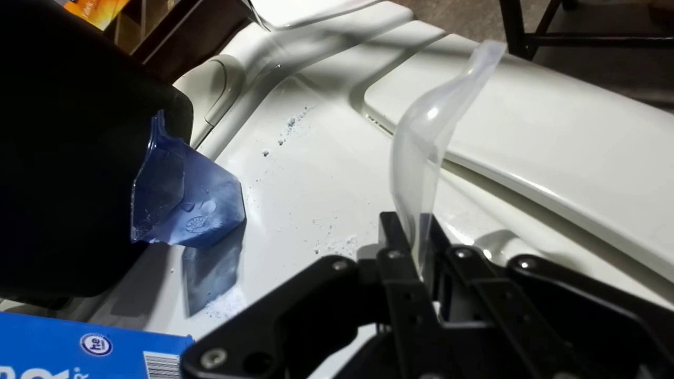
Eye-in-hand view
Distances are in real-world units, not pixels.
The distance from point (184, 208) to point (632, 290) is 0.277m.
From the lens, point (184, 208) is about 0.287m away.
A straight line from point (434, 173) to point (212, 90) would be 0.344m long.
